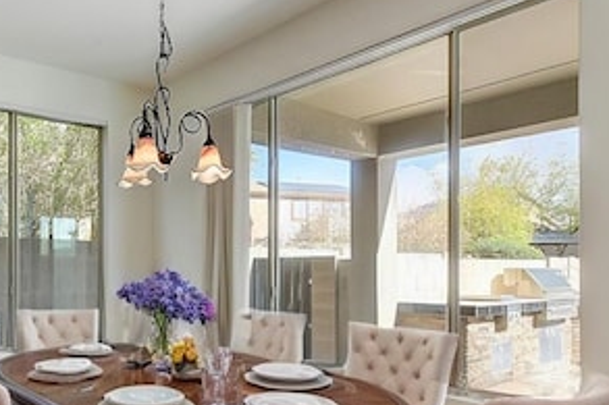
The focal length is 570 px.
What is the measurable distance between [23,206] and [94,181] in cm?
70

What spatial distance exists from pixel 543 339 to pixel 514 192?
2.33 ft

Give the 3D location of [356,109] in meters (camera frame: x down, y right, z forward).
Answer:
(-0.56, 0.27, 3.82)

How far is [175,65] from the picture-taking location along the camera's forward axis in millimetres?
4551

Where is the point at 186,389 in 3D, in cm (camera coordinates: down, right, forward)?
(67, -42, 192)

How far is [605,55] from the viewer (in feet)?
8.91

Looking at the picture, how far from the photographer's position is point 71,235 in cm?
435

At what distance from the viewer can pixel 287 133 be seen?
13.8ft

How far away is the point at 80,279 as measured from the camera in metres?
4.37

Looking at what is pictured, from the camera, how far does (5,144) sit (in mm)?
4005

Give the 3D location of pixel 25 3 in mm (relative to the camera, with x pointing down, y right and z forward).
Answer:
(-1184, -1651, 3250)

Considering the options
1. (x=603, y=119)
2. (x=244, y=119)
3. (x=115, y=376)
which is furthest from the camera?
(x=244, y=119)

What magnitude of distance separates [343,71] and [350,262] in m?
1.17

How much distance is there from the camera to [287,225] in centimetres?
414

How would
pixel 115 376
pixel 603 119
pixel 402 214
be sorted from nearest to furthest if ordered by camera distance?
pixel 115 376
pixel 603 119
pixel 402 214

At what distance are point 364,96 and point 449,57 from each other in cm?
59

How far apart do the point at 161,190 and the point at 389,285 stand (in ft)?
7.42

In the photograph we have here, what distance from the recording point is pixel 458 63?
3.30m

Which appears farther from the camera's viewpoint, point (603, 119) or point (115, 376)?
point (603, 119)

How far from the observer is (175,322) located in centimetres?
229

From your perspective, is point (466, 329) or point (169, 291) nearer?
point (169, 291)

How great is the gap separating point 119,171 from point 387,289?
2470mm

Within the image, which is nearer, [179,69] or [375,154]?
[375,154]
